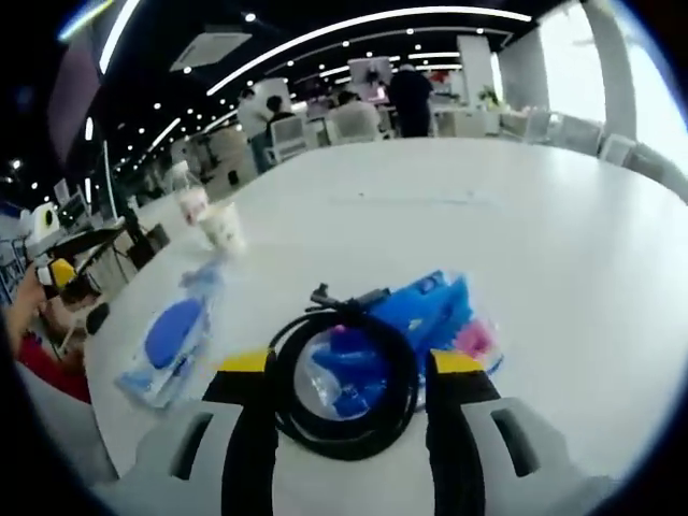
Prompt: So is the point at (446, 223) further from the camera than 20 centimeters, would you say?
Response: yes

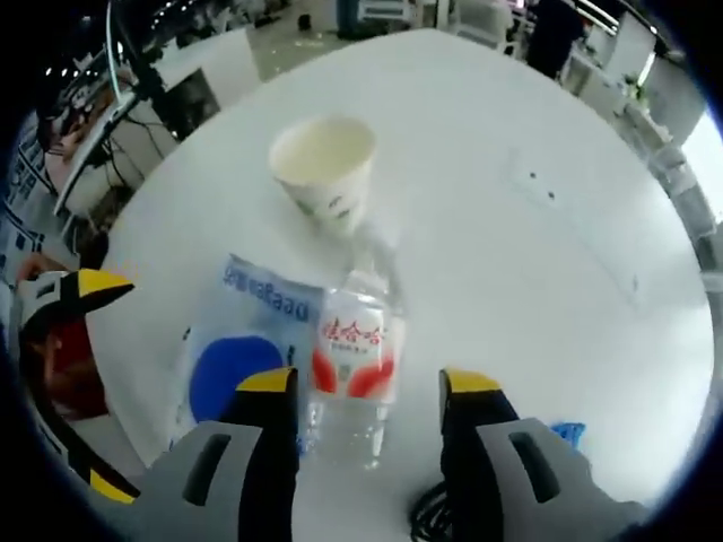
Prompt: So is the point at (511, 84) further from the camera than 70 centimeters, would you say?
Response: no

